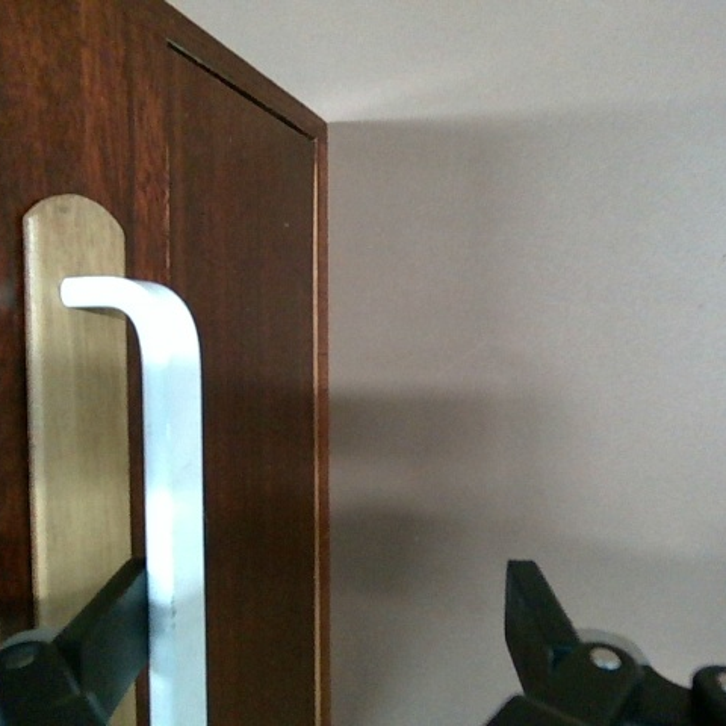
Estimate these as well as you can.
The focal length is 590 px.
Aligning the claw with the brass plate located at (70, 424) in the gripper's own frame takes 7 cm to the left and 5 cm up.
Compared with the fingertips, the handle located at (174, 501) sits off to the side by 4 cm to the left.
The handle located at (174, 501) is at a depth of 14 cm.
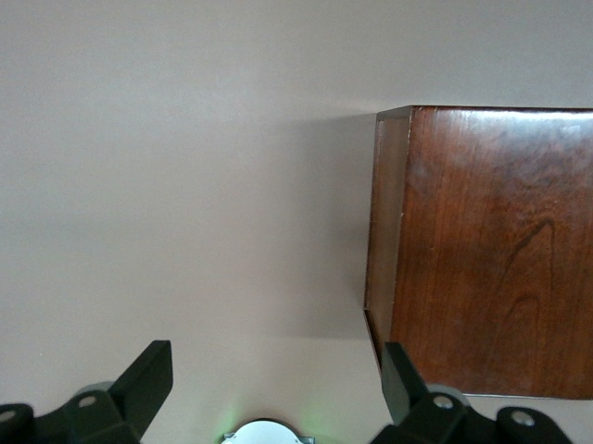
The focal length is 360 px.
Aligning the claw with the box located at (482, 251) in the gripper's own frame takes 21 cm to the right and 1 cm up.
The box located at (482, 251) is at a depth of 39 cm.
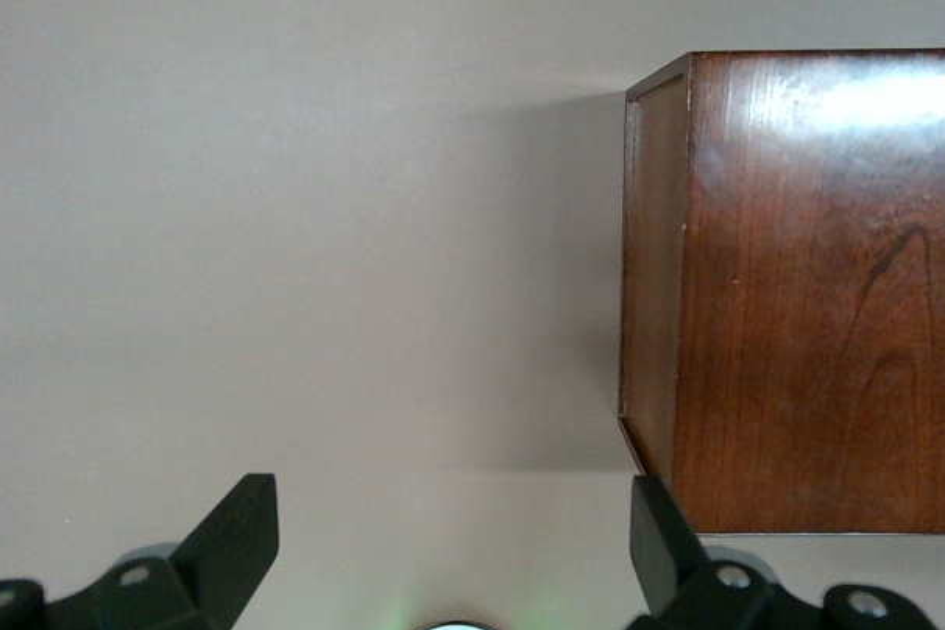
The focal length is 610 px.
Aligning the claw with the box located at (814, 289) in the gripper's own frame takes 23 cm to the right and 3 cm up.
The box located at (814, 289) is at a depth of 41 cm.
